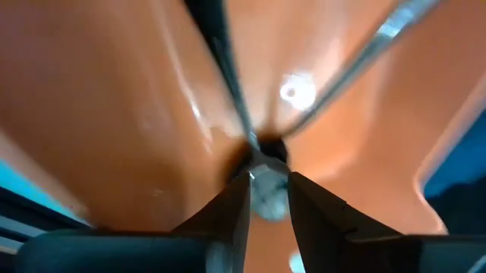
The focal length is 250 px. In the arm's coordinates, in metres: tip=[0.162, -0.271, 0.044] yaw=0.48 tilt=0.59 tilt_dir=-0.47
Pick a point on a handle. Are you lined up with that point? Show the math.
Handle: at (221, 61)
Going straight down, the gripper lands at: (230, 111)
Gap right in the image ≈ -0.003 m
Gap up in the image ≈ 0.032 m
Image right, in the arm's axes = (cos(yaw), sin(yaw)) = (cos(0.48), sin(0.48)) = (0.887, 0.462)
Image up, in the arm's axes = (-sin(yaw), cos(yaw)) = (-0.462, 0.887)
Move = gap right × image right + gap up × image up = -0.003 × (0.887, 0.462) + 0.032 × (-0.462, 0.887) = (-0.017, 0.027) m
New position = tip + move = (0.162, -0.271) + (-0.017, 0.027) = (0.145, -0.244) m
Length of the move = √((-0.017)² + 0.027²) = 0.032 m
Lined up (within 0.02 m)? 0.032 ≥ 0.02, so no
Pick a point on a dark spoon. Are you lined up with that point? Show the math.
Dark spoon: at (228, 84)
Going straight down, the gripper lands at: (230, 111)
Gap right in the image ≈ 0.000 m
Gap up in the image ≈ 0.018 m
Image right, in the arm's axes = (cos(yaw), sin(yaw)) = (cos(0.48), sin(0.48)) = (0.887, 0.462)
Image up, in the arm's axes = (-sin(yaw), cos(yaw)) = (-0.462, 0.887)
Move = gap right × image right + gap up × image up = 0.000 × (0.887, 0.462) + 0.018 × (-0.462, 0.887) = (-0.008, 0.016) m
New position = tip + move = (0.162, -0.271) + (-0.008, 0.016) = (0.154, -0.255) m
Length of the move = √((-0.008)² + 0.016²) = 0.018 m
Lined up (within 0.02 m)? 0.018 < 0.02, so yes
